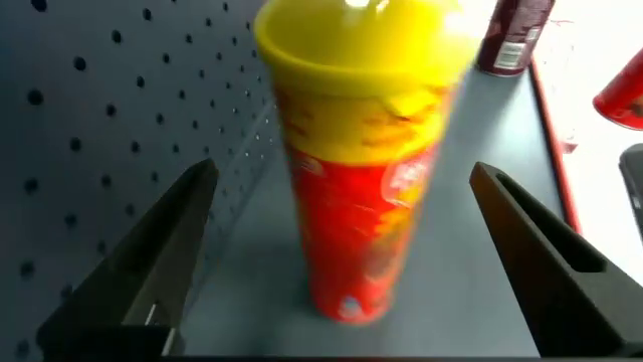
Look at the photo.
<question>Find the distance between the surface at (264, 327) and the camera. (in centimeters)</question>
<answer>25</answer>
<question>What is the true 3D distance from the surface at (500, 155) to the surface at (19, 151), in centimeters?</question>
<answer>37</answer>
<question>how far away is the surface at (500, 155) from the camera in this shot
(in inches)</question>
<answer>13</answer>
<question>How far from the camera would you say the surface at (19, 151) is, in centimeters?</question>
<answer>13</answer>
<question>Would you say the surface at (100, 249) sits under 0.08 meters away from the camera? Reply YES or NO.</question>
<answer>NO</answer>
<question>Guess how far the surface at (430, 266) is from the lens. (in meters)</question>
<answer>0.27</answer>
